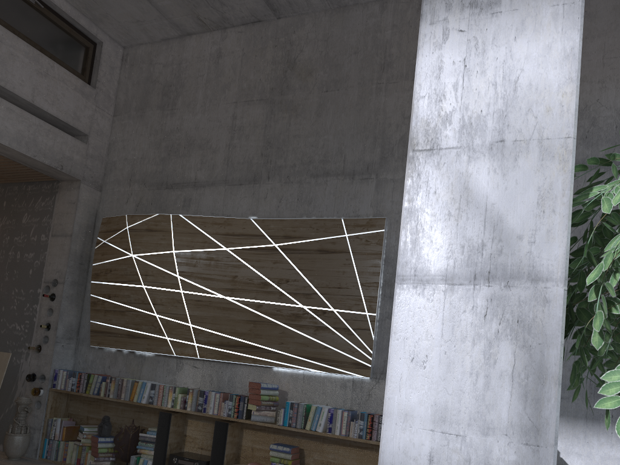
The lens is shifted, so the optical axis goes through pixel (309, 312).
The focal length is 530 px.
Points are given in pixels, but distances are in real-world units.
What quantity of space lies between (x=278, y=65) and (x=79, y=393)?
4.20m

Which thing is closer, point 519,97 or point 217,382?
point 519,97

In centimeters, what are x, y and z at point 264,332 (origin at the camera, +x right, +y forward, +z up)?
(-45, 530, -20)

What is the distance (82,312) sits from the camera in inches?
253

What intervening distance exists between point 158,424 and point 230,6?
4.51m

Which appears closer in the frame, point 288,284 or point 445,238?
point 445,238

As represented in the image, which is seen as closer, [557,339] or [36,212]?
[557,339]

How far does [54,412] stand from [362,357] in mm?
3693

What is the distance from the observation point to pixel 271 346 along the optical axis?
207 inches

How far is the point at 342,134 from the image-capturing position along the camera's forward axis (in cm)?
535

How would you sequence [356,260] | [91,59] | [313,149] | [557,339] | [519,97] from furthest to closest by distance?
[91,59]
[313,149]
[356,260]
[519,97]
[557,339]

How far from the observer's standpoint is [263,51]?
232 inches

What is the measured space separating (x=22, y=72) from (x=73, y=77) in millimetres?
674

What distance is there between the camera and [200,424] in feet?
18.1

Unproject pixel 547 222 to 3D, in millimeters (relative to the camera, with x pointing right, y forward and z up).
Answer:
(564, 1260, 214)

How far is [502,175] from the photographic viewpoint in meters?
1.32

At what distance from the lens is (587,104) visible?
4.47m

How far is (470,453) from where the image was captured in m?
1.26

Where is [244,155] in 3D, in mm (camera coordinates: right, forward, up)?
(-717, 5793, 1709)

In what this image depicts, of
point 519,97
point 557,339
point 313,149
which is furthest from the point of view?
point 313,149

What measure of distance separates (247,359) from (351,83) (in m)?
2.99

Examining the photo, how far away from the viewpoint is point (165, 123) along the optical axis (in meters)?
6.31

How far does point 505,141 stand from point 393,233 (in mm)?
3688
